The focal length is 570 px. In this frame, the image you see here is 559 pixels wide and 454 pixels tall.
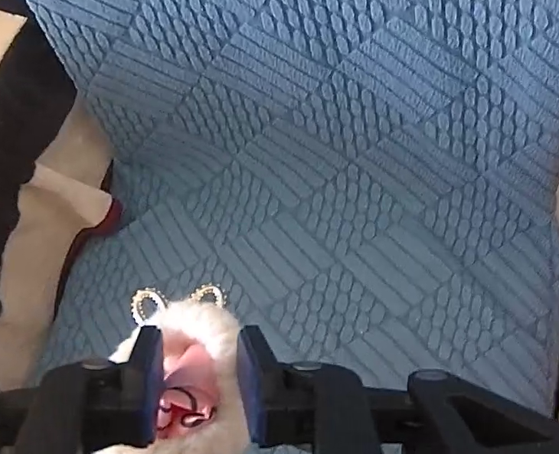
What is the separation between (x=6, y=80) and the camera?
15.08 inches

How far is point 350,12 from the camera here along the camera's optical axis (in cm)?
29.6

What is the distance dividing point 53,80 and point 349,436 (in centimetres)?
40.9

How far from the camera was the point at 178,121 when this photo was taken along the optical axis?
0.409 metres

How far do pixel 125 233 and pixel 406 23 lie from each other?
273 millimetres

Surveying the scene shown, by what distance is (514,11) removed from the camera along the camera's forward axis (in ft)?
0.838

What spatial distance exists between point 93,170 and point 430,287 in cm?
28.0

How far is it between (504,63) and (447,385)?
0.247m

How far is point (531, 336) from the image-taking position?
1.080 feet

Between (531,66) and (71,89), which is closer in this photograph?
(531,66)

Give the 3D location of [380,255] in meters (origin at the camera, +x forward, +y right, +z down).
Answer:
(0.388, 0.070, 0.019)

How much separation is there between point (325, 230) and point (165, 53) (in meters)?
0.166

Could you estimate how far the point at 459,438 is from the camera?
0.073 metres

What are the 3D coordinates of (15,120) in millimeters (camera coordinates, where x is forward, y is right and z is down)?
(386, -195, -80)

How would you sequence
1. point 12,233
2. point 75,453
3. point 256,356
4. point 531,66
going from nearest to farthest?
point 75,453 → point 256,356 → point 531,66 → point 12,233

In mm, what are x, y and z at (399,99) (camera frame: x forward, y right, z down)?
(339, 75, -78)

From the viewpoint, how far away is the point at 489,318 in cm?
34.4

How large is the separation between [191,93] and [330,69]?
10.2cm

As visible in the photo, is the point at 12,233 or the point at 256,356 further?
the point at 12,233

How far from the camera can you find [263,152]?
1.360 feet

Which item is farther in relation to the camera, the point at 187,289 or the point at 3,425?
the point at 187,289

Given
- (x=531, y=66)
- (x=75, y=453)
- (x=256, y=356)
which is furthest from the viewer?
(x=531, y=66)

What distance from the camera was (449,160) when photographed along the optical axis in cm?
36.3
